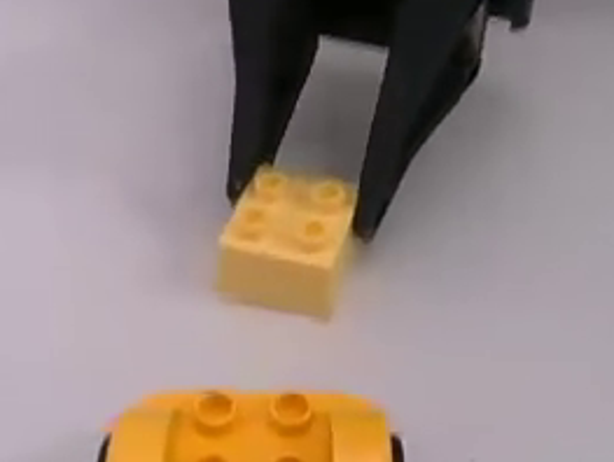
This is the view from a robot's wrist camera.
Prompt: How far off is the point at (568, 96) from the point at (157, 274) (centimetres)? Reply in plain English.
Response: The direct distance between the point at (157, 274) and the point at (568, 96) works out to 17 centimetres.

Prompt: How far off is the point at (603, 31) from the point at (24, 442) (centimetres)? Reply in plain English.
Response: The direct distance between the point at (24, 442) and the point at (603, 31) works out to 27 centimetres.

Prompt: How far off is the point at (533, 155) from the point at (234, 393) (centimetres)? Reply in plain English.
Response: The direct distance between the point at (234, 393) and the point at (533, 155) works out to 15 centimetres.

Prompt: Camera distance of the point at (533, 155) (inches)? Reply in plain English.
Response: In this image, the depth of the point at (533, 155) is roughly 12 inches.

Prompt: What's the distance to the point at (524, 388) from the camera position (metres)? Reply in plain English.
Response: The point at (524, 388) sits 0.23 metres from the camera.

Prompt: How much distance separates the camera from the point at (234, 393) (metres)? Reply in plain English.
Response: Seen from the camera, the point at (234, 393) lies at a depth of 0.20 metres.

